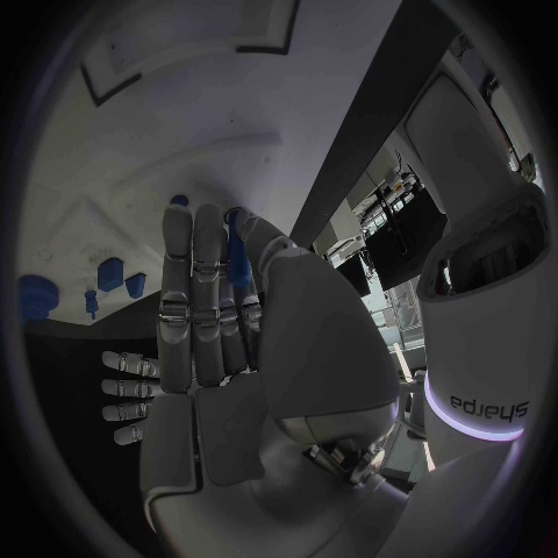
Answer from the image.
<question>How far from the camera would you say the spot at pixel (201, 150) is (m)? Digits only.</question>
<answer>0.069</answer>
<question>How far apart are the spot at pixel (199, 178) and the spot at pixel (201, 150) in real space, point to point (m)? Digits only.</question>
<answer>0.015</answer>
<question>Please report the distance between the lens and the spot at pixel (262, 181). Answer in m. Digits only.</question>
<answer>0.110</answer>
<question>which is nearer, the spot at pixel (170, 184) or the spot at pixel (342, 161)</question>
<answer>spot at pixel (170, 184)</answer>
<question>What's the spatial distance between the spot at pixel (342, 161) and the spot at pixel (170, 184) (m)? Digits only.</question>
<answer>0.148</answer>
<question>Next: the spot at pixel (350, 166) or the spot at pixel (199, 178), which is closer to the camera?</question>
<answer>spot at pixel (199, 178)</answer>
